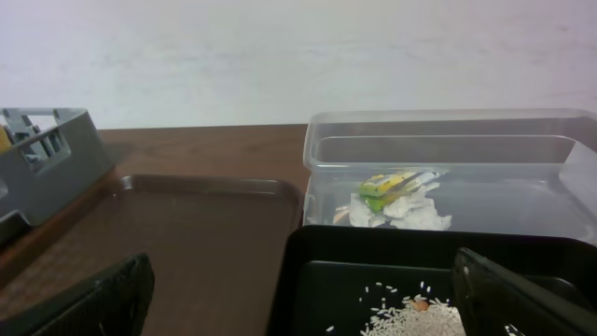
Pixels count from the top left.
For alignment with the black tray at (340, 259), what lateral step should the arm take?

Right 4.5 centimetres.

How much more forward travel do the fingers need to be level with the black tray at (340, 259)?

16.8 centimetres.

